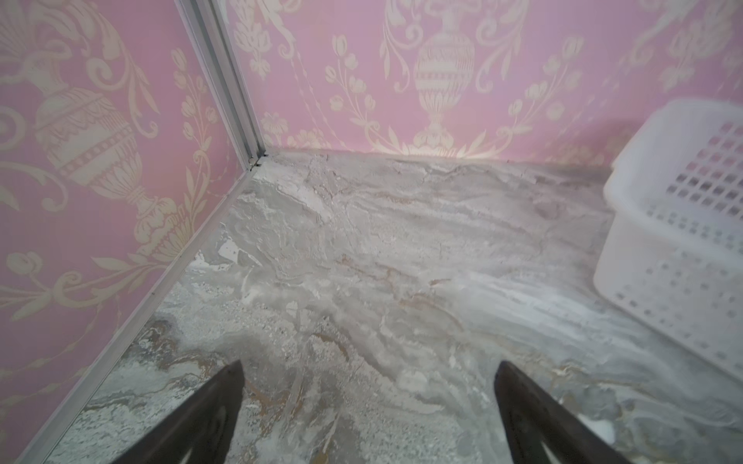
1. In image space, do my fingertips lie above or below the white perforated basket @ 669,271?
below
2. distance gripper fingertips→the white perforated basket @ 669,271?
22.6 centimetres
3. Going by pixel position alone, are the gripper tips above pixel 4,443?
yes
